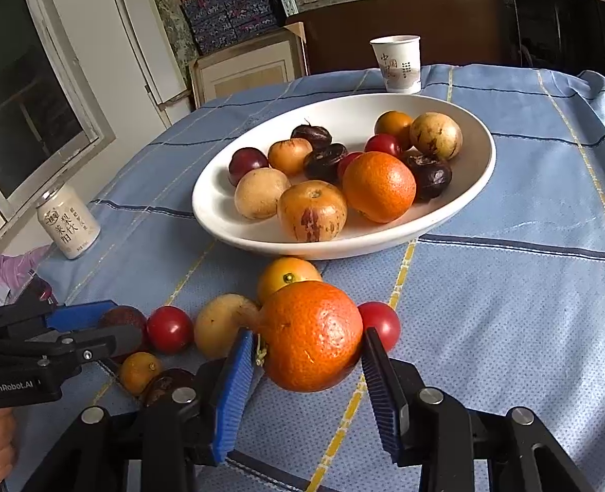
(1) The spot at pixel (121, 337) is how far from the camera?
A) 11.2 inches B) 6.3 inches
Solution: B) 6.3 inches
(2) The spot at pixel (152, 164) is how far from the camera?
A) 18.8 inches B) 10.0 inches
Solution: A) 18.8 inches
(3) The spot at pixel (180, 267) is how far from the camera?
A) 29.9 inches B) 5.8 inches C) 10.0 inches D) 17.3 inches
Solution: C) 10.0 inches
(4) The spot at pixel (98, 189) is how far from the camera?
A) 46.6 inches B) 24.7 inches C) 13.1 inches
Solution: A) 46.6 inches
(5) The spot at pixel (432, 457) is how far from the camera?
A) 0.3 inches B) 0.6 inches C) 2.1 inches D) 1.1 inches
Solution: C) 2.1 inches
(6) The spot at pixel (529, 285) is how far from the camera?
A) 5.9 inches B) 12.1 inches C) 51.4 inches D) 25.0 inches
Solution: A) 5.9 inches
